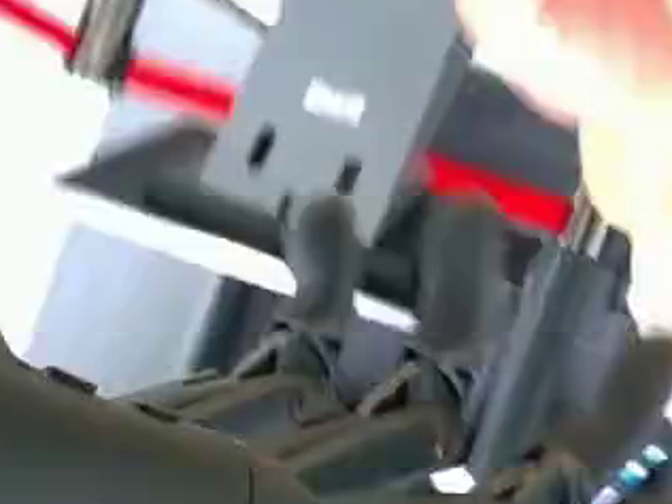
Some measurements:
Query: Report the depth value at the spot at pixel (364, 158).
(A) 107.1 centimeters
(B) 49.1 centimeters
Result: (A)
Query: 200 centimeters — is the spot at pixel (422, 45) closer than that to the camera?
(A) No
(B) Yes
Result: (B)
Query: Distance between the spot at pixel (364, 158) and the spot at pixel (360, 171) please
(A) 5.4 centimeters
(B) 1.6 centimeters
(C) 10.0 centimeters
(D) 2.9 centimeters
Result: (B)
